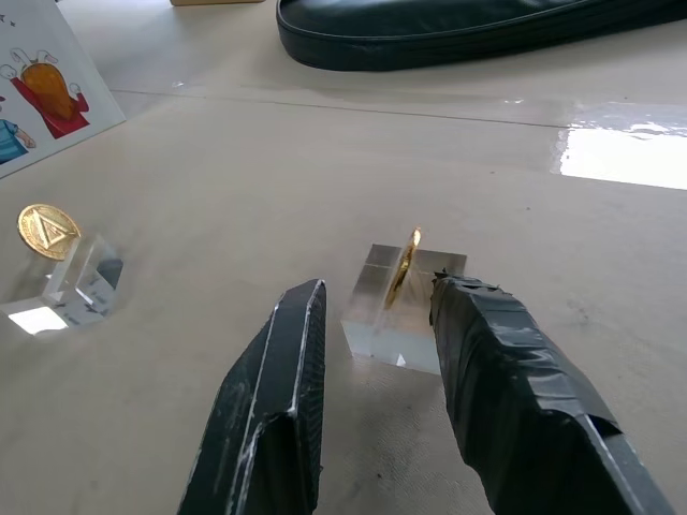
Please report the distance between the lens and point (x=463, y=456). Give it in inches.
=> 3.0 in
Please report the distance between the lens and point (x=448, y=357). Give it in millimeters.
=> 84 mm
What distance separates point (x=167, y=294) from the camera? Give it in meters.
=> 0.161 m
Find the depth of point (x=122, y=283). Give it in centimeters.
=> 17.0 cm
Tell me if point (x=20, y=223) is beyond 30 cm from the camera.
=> no
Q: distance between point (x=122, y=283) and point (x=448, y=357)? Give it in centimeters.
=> 13.8 cm
